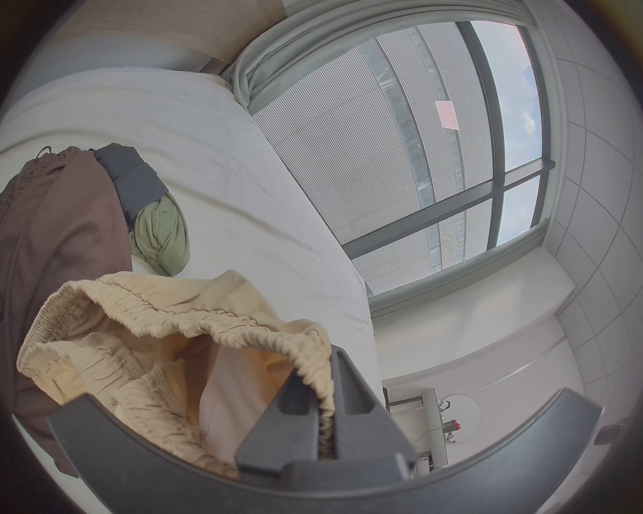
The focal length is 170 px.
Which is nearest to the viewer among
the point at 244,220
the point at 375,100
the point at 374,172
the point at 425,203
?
the point at 244,220

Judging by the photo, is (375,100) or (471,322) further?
(471,322)

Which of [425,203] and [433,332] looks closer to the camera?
[425,203]

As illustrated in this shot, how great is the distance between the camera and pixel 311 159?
1.107 m

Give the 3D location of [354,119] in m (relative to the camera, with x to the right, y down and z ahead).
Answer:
(0.215, -0.888, 0.926)

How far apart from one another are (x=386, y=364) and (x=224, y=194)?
7.160 ft

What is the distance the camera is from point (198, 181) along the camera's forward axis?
13.42 inches

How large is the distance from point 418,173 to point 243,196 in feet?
4.178

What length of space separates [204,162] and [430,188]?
1.517 meters

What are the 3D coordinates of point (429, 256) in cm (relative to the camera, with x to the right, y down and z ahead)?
(110.6, -0.7, 159.7)

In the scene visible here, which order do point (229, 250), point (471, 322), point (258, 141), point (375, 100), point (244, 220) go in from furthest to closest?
point (471, 322)
point (375, 100)
point (258, 141)
point (244, 220)
point (229, 250)

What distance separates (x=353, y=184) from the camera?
48.29 inches

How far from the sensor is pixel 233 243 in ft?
1.303

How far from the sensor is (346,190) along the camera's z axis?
1256mm

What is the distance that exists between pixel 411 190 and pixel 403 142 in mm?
390

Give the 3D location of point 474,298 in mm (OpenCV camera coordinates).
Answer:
(1838, 497, 1623)

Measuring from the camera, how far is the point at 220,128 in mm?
480

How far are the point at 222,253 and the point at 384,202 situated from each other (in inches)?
50.96

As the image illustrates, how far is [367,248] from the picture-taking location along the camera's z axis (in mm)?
1482

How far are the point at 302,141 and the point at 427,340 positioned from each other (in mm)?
2270

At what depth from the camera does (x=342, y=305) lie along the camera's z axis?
0.911 meters

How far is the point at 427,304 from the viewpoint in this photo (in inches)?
74.87

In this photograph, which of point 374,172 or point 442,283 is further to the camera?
point 442,283
